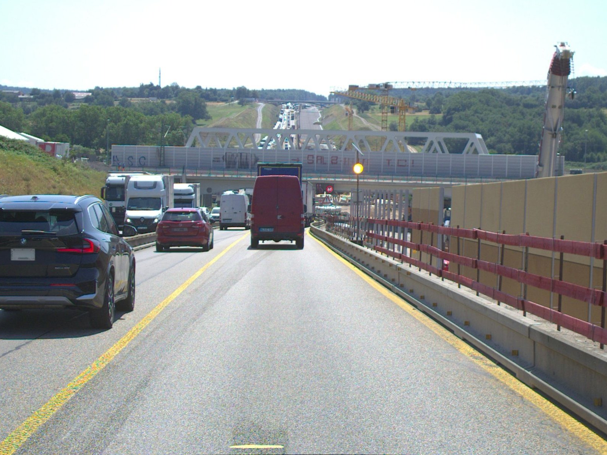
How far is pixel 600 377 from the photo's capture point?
30.3ft

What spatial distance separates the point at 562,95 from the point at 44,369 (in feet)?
191

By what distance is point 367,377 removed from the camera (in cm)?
1181

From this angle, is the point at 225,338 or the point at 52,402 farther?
the point at 225,338

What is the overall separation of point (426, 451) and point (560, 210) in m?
33.3

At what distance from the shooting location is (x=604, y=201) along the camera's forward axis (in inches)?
1378

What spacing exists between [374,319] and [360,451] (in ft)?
31.7

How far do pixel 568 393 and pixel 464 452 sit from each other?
1.97 metres

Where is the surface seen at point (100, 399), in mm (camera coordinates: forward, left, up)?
(10219, 1595, -1345)

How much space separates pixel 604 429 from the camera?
8.82m

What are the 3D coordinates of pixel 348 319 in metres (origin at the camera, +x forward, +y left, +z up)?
(17.57, -0.61, -1.24)

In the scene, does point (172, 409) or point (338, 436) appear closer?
point (338, 436)

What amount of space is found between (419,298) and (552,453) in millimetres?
13013

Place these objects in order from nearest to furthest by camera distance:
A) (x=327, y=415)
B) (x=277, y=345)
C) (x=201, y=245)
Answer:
1. (x=327, y=415)
2. (x=277, y=345)
3. (x=201, y=245)

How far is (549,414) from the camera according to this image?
31.8 ft

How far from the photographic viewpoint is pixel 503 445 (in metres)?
8.46

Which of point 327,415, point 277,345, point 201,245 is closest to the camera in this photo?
point 327,415

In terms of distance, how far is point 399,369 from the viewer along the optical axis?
482 inches

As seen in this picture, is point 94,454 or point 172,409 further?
point 172,409

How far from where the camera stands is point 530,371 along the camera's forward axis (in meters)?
11.4

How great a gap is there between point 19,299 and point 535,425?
23.1 ft

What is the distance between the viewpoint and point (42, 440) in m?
8.38

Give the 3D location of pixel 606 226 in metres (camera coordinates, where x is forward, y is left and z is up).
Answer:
(34.72, -8.09, 0.02)
